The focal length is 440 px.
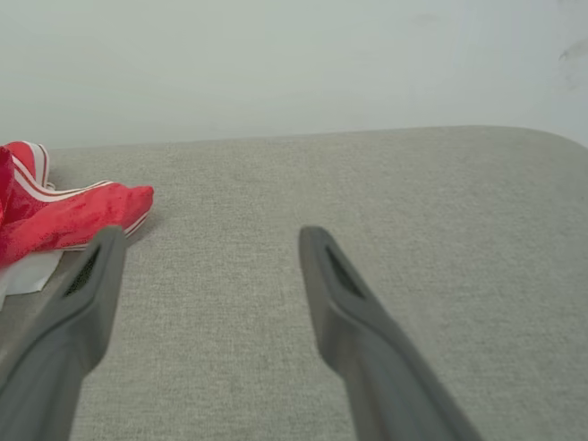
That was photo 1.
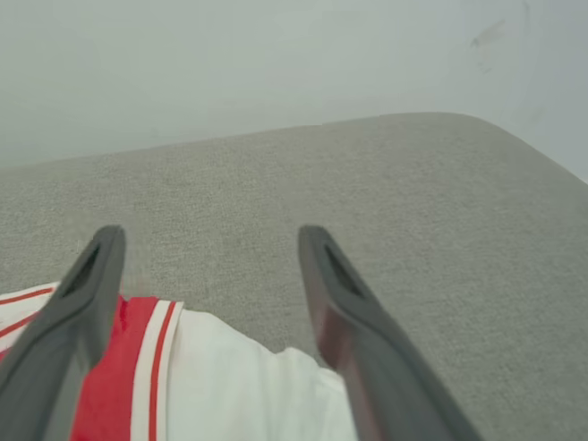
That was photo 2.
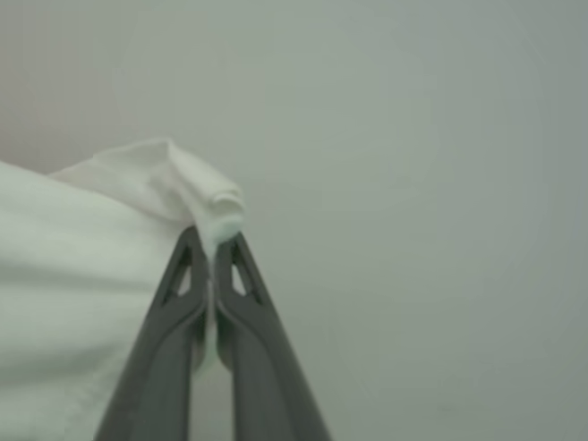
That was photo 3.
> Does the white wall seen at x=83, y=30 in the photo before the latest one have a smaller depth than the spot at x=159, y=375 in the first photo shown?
No
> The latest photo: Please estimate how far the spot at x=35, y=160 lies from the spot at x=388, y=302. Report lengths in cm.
24.5 cm
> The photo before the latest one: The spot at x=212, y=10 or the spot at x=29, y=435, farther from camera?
The spot at x=212, y=10
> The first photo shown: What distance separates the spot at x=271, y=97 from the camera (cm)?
59.5 cm
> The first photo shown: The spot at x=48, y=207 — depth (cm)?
26.0 cm
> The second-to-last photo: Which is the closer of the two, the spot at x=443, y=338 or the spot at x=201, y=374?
The spot at x=201, y=374
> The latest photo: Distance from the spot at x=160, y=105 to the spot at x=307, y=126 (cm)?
8.2 cm
